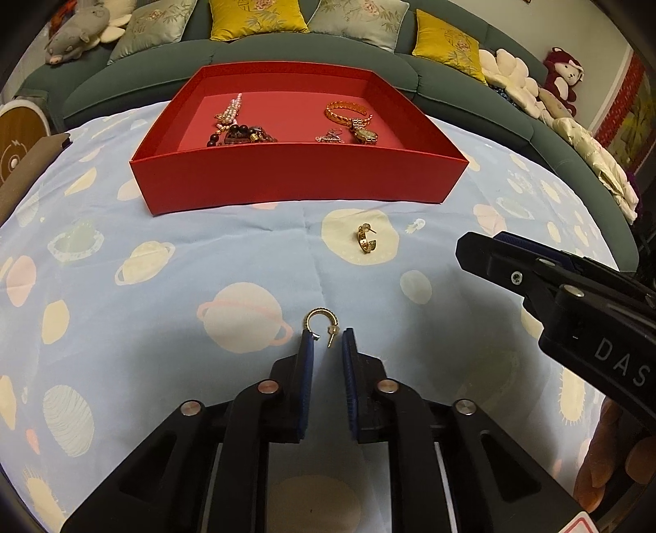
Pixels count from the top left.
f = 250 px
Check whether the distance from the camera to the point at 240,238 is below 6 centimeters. No
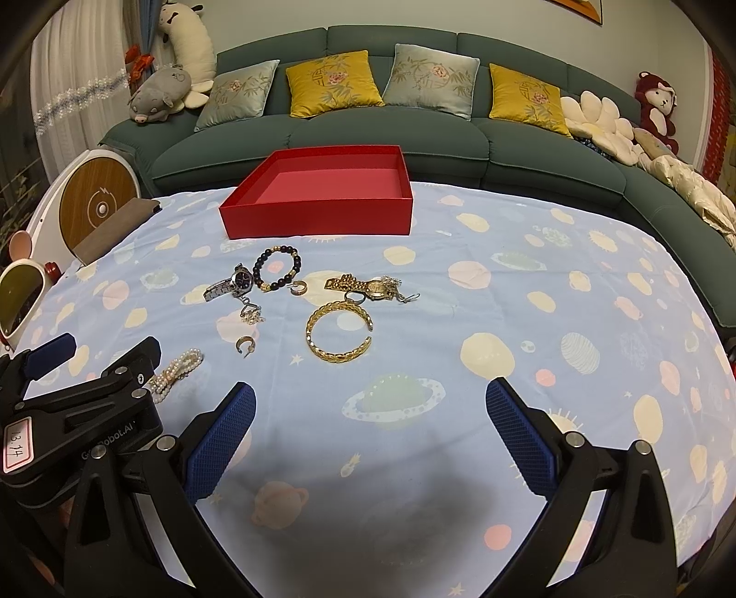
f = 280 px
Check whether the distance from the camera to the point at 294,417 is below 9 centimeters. No
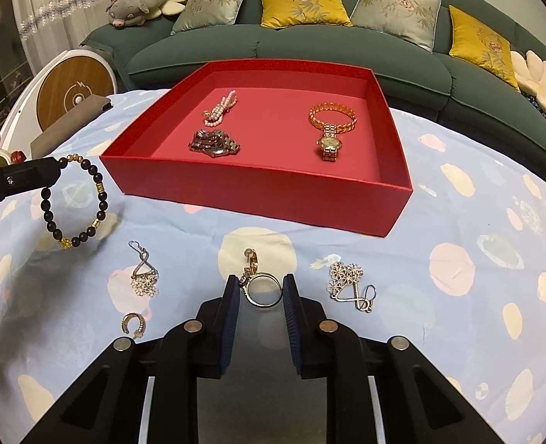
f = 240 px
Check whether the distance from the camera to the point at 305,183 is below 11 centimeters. No
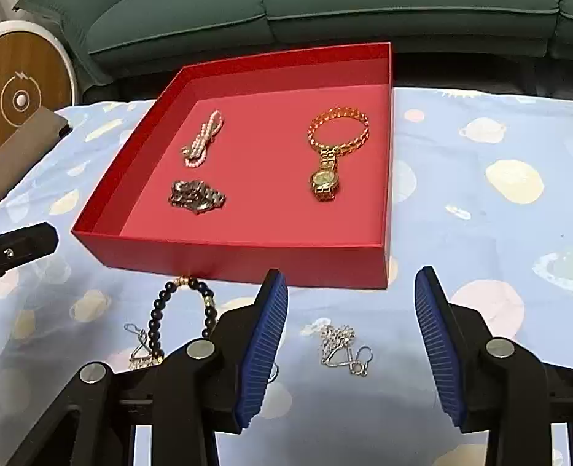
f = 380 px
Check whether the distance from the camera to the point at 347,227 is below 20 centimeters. No
